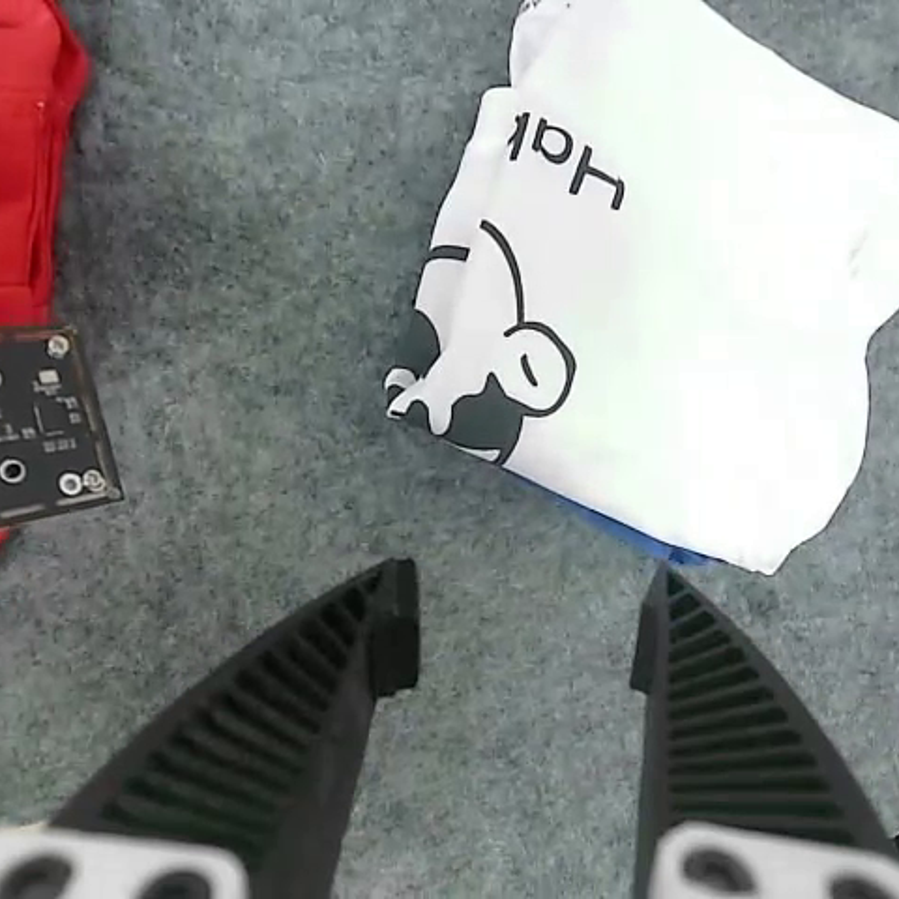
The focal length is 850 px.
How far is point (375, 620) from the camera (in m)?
0.114
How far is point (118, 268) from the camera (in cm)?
26.4
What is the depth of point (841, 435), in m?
0.262
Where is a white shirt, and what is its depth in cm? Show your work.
Location: (684, 319)
Endpoints: (580, 511), (765, 46)
Size in pixels = sqrt((765 - 580)^2 + (511 - 46)^2) = 500 px
Physical size ≈ 15.6 cm
Depth = focal length * physical size / size in pixels = 850 * 15.6 / 500 = 26.5 cm
